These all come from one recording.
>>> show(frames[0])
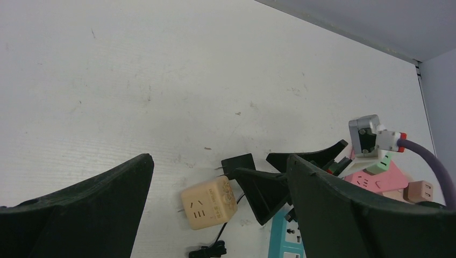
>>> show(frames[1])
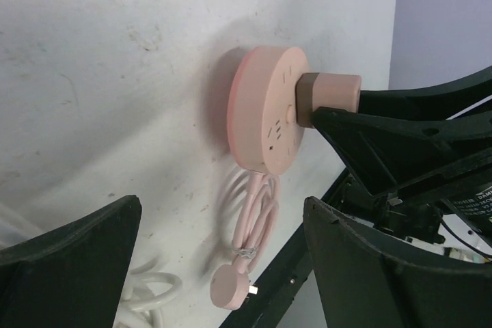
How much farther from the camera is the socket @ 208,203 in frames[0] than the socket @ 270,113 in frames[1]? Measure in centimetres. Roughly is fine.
10 centimeters.

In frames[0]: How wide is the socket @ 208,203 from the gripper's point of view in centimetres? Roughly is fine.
7 centimeters.

